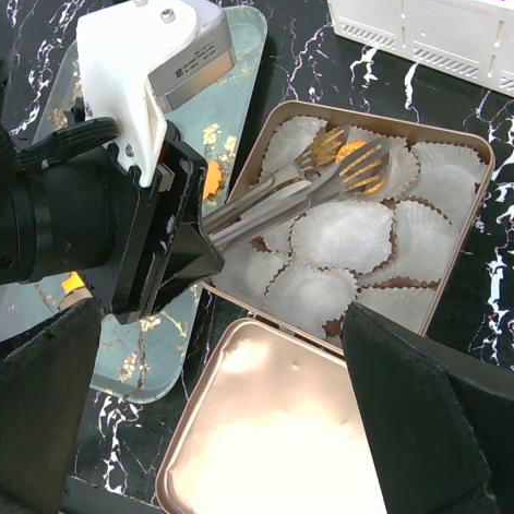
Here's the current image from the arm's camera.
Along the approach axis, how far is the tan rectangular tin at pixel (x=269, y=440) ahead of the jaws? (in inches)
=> 1.2 inches
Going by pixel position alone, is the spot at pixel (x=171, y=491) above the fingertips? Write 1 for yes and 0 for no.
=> 0
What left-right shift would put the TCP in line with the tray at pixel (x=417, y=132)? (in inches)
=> 6.2 inches to the right
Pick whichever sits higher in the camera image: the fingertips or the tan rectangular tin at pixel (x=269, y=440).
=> the fingertips
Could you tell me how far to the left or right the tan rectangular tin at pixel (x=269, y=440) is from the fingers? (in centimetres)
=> 4.2 centimetres to the right
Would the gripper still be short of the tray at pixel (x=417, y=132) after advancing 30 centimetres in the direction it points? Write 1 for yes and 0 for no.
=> 0
